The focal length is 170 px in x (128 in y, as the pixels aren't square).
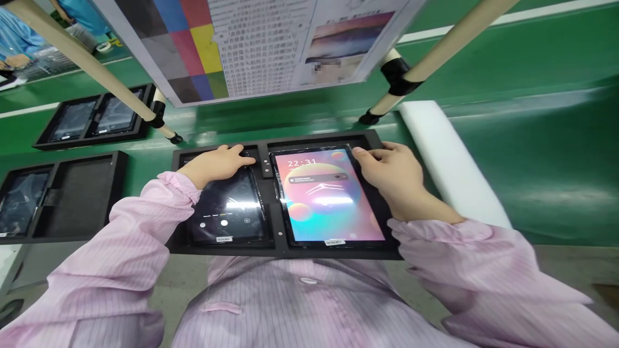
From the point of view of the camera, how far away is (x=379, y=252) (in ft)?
1.245

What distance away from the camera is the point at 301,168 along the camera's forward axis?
0.384 metres

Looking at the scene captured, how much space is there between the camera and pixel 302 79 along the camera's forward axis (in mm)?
264

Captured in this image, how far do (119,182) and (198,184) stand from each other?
311mm

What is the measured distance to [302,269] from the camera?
11.95 inches

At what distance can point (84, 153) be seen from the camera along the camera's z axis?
0.932 ft

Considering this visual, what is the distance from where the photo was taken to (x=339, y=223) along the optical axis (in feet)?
1.208

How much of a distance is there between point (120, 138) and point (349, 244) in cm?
67.3

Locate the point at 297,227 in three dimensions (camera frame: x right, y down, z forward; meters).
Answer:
(-0.023, 0.130, 0.346)

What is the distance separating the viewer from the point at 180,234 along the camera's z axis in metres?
0.285

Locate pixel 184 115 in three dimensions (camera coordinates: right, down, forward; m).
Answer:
(-0.355, -0.243, 0.412)

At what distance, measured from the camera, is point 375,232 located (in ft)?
1.243

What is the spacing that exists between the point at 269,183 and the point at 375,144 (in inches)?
8.84

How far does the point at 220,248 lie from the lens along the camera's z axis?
0.288m

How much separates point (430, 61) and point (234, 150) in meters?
0.315

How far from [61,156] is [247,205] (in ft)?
2.174

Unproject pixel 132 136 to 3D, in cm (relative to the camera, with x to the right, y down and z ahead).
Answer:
(-49.5, -14.8, 33.3)

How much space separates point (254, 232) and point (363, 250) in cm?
18.0
